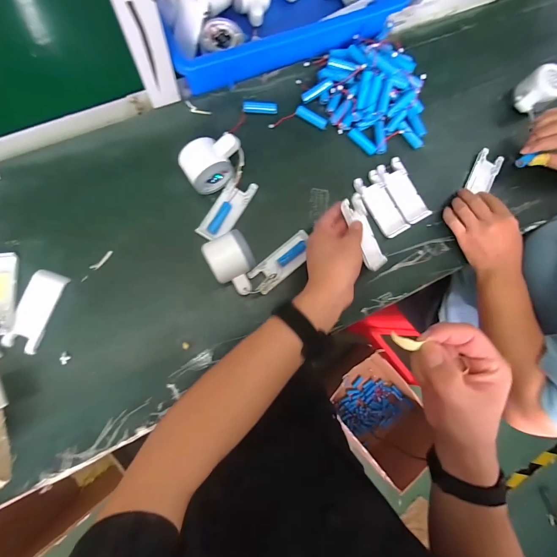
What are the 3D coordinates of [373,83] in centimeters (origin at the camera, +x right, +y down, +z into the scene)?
(14.2, -29.1, 45.2)

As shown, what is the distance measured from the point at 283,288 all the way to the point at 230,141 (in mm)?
210

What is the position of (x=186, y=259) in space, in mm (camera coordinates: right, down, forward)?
(-134, -28, 438)

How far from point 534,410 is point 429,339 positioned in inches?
10.23

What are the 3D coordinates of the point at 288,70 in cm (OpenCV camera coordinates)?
(1.6, -32.4, 47.1)

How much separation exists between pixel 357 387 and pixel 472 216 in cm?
93.9

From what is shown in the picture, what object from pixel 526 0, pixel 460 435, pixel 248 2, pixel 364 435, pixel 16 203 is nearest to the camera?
pixel 460 435

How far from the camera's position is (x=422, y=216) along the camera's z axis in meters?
0.478

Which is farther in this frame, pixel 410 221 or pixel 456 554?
pixel 410 221

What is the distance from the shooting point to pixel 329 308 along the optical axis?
12.48 inches

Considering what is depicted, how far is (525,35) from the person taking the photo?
1.957ft

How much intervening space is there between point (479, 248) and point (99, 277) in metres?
0.549

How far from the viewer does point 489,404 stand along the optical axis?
24.9 cm

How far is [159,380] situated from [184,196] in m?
0.258

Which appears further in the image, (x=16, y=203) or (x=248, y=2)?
(x=248, y=2)

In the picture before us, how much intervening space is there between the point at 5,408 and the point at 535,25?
1.094 m

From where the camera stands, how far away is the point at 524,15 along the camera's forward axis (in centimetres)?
58.5

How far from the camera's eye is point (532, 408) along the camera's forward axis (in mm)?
385

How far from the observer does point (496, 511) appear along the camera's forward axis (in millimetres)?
336

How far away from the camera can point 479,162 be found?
51.5 centimetres

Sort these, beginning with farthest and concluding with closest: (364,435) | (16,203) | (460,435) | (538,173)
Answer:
1. (364,435)
2. (538,173)
3. (16,203)
4. (460,435)

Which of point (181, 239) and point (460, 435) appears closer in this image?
point (460, 435)

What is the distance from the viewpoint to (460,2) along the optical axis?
1.872 ft
